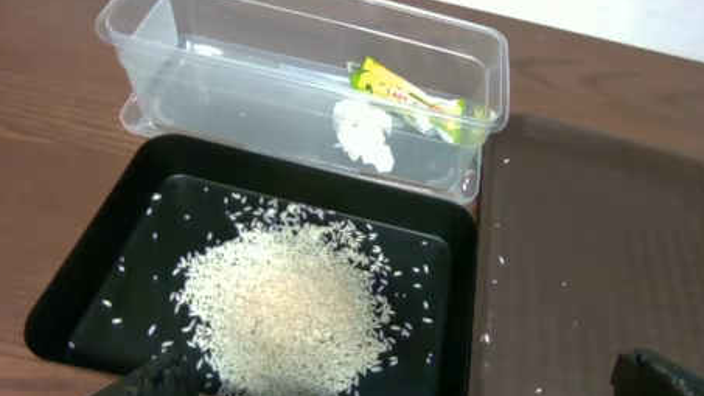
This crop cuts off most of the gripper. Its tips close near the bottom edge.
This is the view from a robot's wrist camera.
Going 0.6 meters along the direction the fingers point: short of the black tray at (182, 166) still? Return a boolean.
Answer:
False
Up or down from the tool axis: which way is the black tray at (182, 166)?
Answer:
Down
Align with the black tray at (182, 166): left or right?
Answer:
Left!
